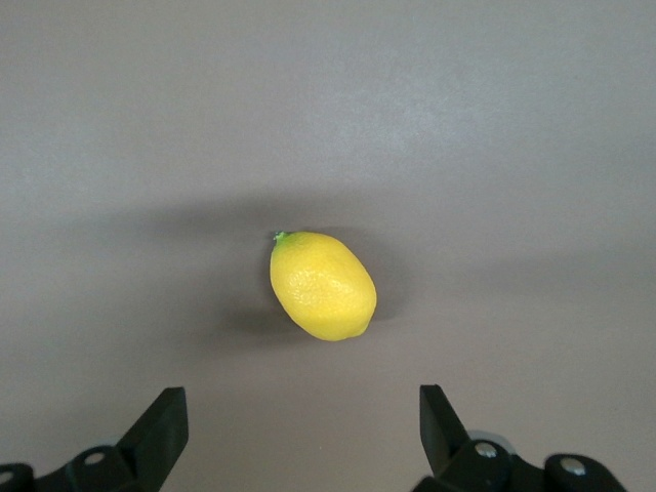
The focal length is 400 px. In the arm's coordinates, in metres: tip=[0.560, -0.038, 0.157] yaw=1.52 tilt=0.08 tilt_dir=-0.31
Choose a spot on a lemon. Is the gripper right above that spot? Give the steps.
Lemon: at (322, 284)
Where the gripper would land: (316, 302)
Gap right in the picture: about 0.004 m
Gap up in the picture: about 0.012 m
Picture right, in the arm's axes = (cos(yaw), sin(yaw)) = (cos(1.52), sin(1.52)) = (0.051, 0.999)
Picture up, in the arm's axes = (-sin(yaw), cos(yaw)) = (-0.999, 0.051)
Move = gap right * picture right + gap up * picture up = 0.004 * (0.051, 0.999) + 0.012 * (-0.999, 0.051) = (-0.012, 0.005) m
New position = tip + move = (0.560, -0.038) + (-0.012, 0.005) = (0.548, -0.033) m
Length of the move = sqrt((-0.012)^2 + 0.005^2) = 0.013 m
Lined up (within 0.02 m)? 0.013 < 0.02, so yes
